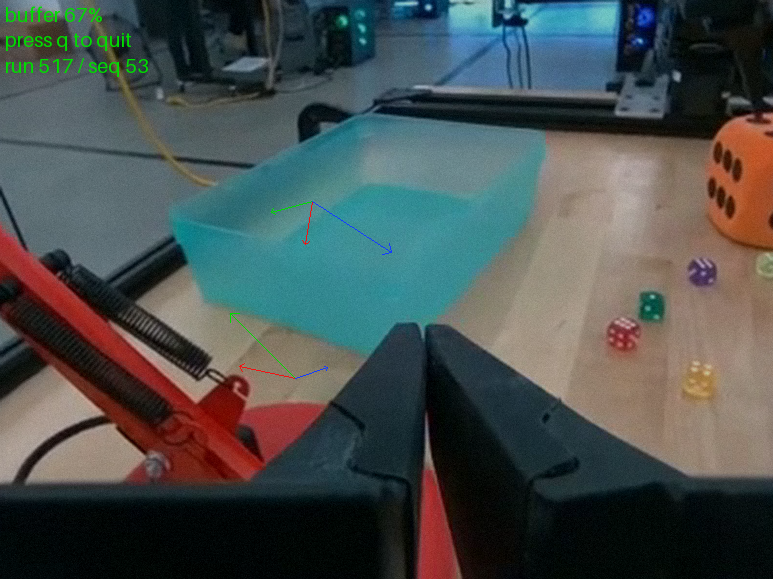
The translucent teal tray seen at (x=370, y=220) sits 17.0 in from the gripper's fingertips.
